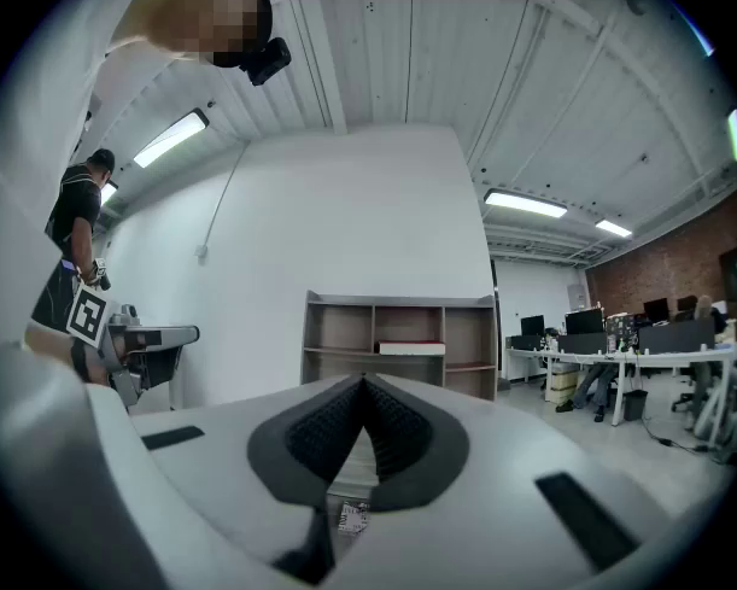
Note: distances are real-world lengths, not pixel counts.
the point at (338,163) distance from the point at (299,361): 131.9 cm
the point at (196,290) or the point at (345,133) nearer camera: the point at (196,290)
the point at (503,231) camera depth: 258.3 cm
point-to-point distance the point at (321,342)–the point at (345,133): 160.9 cm
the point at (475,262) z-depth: 93.2 cm
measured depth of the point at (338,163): 111.5 cm
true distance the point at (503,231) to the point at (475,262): 253.2 cm
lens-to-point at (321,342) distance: 89.4 cm
